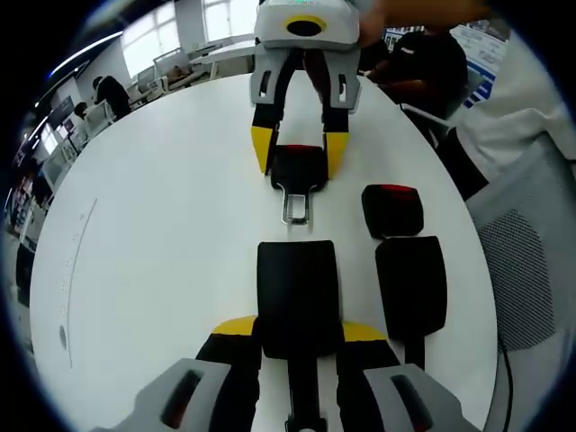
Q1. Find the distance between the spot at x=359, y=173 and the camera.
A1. 19.3 cm

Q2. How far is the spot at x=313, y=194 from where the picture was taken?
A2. 17.6 cm

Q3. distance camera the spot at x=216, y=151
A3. 20.7 cm

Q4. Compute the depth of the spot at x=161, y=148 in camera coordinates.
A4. 21.9 cm

